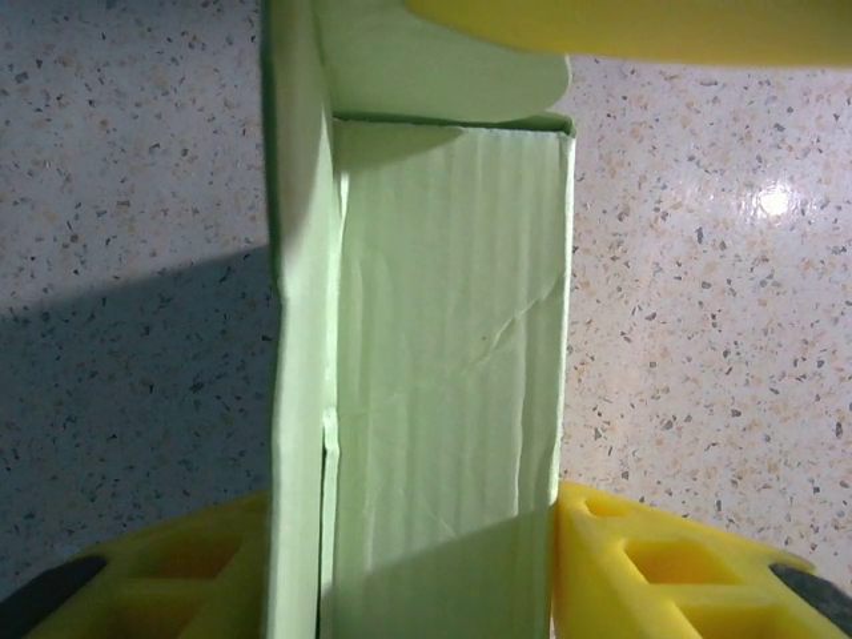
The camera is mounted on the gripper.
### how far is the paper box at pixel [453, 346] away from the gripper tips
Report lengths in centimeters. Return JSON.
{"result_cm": 3.7}

